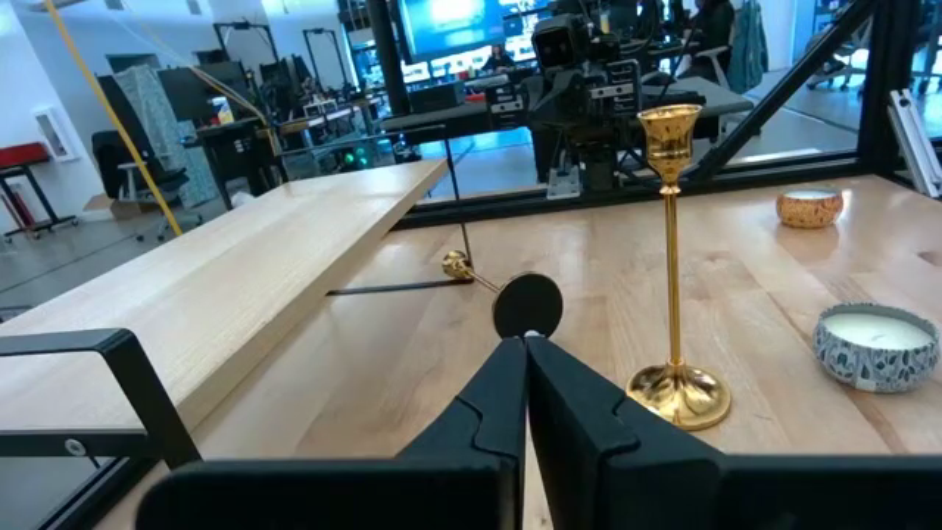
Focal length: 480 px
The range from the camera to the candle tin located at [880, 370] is 28.8cm.
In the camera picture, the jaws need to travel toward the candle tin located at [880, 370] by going down.
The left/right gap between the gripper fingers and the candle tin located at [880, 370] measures 23.7cm to the right.
